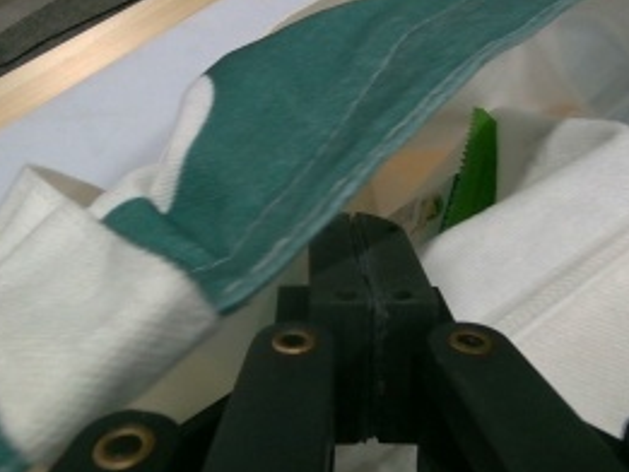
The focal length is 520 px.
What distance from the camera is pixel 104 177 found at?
13.13 inches

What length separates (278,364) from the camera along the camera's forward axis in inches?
2.69

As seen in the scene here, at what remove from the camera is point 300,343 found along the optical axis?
74mm

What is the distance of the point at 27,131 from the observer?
1.148 ft

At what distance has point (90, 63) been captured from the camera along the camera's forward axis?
409 millimetres

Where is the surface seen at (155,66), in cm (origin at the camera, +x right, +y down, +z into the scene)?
(-12.0, -12.8, 38.6)

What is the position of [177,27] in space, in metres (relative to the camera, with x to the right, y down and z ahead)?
(-0.109, -0.166, 0.408)

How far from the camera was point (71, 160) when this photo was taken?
1.113 ft

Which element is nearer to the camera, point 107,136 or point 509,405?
point 509,405

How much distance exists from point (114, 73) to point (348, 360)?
366mm

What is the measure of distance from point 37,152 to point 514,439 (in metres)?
0.360

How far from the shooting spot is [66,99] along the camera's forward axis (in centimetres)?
36.6

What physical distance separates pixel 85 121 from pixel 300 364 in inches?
13.47

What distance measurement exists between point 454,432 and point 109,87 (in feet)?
1.228

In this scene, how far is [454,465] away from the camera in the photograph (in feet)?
0.223

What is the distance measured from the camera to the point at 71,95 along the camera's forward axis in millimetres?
369

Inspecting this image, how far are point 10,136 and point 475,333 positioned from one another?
365 millimetres

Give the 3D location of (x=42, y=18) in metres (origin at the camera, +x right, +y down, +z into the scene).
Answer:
(-0.746, -0.597, 1.391)

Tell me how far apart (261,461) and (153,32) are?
437mm
